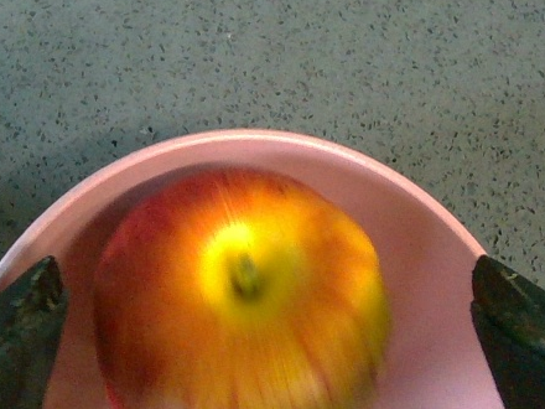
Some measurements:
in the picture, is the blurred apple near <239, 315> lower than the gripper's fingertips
Yes.
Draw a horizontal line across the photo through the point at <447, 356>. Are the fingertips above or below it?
The fingertips appear above the point at <447, 356> in the photo.
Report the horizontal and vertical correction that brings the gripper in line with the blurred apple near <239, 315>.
Translate 4 mm left and 5 mm down.
